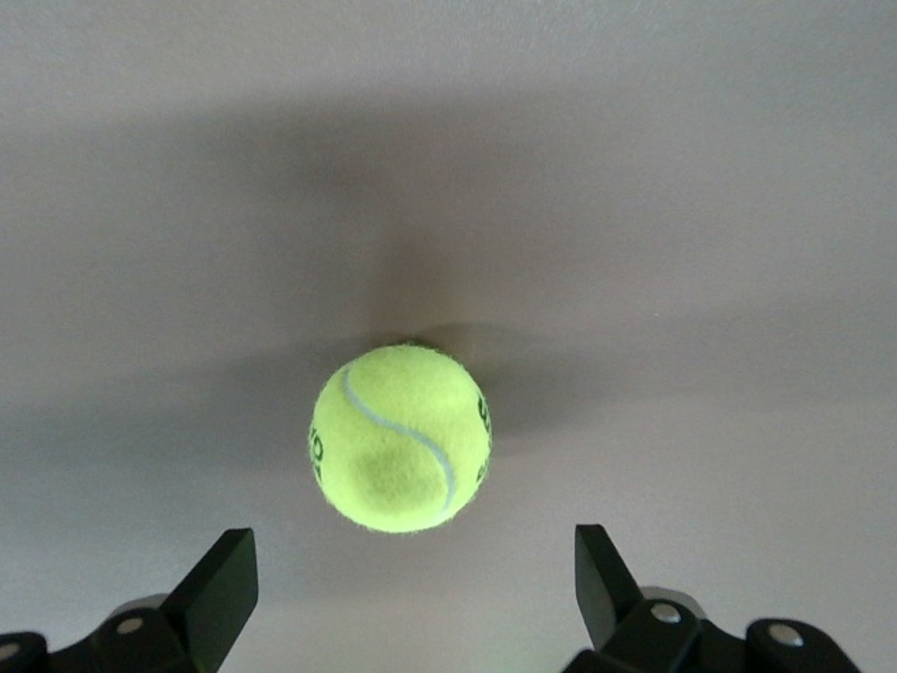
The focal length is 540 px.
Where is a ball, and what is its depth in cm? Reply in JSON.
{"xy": [401, 438], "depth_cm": 17.5}
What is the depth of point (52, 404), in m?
0.24
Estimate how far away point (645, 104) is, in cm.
17.3
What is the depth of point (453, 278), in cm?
20.4
